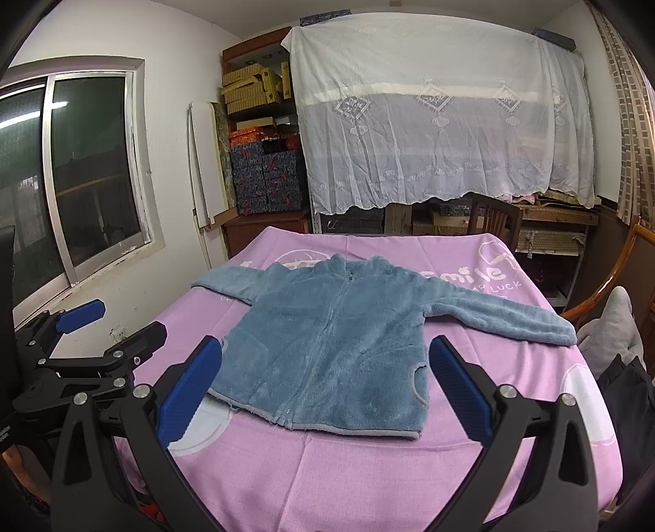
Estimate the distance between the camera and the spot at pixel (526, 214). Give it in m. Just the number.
1.04

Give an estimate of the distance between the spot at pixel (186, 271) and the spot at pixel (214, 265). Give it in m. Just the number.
0.26

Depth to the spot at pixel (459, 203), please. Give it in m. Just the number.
1.23

